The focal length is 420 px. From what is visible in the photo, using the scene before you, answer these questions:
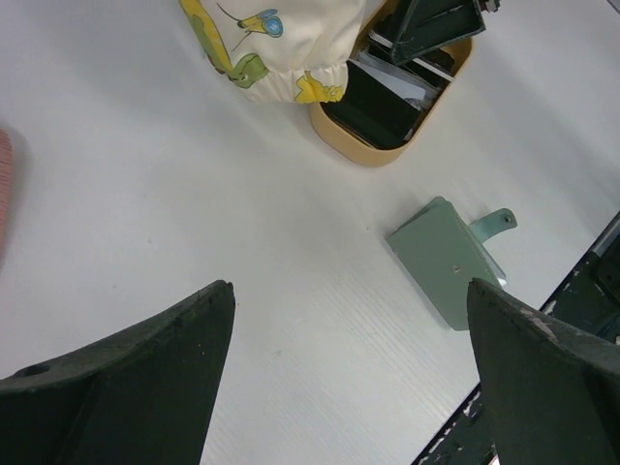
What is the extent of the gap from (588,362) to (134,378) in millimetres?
84

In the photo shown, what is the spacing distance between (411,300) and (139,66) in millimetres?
323

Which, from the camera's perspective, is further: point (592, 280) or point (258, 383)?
point (592, 280)

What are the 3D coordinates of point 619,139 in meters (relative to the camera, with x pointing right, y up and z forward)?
(0.368, 0.112, 0.458)

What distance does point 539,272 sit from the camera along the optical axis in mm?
399

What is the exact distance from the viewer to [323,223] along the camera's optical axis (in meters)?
0.380

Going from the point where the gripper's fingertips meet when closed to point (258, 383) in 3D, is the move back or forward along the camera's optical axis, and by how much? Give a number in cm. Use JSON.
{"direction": "forward", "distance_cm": 19.1}

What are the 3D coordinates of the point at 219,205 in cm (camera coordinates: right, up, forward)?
(-7.7, 2.3, 37.0)

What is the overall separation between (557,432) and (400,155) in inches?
13.27

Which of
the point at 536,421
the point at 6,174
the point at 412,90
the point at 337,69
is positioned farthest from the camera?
the point at 412,90

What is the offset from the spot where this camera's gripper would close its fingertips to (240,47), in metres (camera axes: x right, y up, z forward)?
(-0.052, 0.123, 0.091)

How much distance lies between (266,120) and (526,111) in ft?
0.947

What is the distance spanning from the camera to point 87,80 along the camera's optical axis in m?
0.380

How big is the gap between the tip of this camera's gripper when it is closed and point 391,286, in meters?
0.235

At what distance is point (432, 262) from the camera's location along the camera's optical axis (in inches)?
14.31

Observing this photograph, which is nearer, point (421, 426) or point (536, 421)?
point (536, 421)

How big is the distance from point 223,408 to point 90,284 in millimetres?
140

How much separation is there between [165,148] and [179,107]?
4.2cm

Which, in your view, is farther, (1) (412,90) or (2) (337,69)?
(1) (412,90)

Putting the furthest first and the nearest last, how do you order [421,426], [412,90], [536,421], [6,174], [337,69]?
[412,90]
[421,426]
[6,174]
[337,69]
[536,421]

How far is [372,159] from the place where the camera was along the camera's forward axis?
38.4 cm

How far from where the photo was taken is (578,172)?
43.7 centimetres

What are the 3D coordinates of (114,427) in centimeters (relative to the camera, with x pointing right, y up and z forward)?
(-3.4, -3.5, 7.8)

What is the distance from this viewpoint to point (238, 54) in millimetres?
245

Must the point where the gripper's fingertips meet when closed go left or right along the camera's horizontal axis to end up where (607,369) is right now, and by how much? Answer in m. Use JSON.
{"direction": "right", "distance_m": 0.035}

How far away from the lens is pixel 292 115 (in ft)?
1.317

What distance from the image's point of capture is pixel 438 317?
37.4cm
